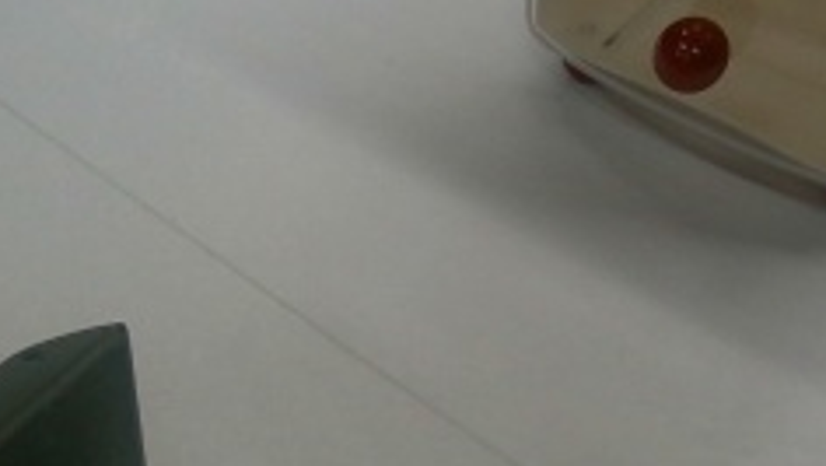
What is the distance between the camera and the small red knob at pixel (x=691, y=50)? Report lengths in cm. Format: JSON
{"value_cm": 17.5}
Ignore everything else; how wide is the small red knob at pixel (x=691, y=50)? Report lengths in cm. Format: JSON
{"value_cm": 1.6}
